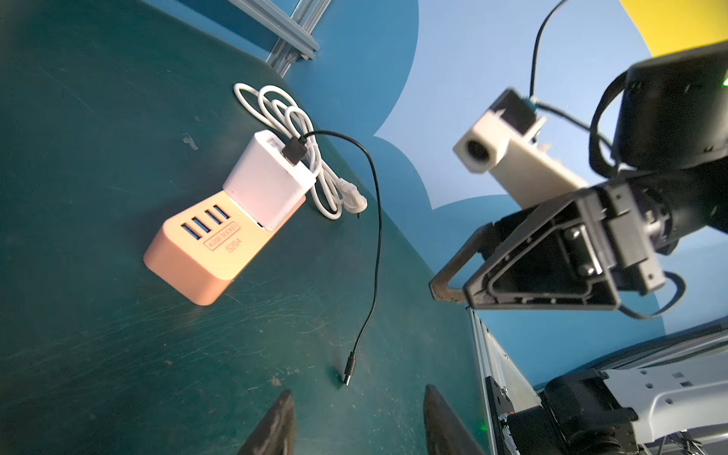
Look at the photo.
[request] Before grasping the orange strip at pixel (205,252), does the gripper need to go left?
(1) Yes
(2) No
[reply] 1
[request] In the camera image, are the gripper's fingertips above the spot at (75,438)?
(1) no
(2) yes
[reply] 2
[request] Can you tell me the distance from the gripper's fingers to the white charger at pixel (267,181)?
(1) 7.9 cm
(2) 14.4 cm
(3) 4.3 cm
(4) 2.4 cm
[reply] 2
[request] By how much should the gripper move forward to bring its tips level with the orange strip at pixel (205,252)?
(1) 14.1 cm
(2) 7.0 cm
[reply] 2
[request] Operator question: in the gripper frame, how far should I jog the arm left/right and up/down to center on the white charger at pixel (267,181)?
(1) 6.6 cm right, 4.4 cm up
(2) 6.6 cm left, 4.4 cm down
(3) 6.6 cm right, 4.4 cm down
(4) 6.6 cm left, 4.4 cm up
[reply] 4
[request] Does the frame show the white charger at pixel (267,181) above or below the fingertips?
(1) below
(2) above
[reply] 2
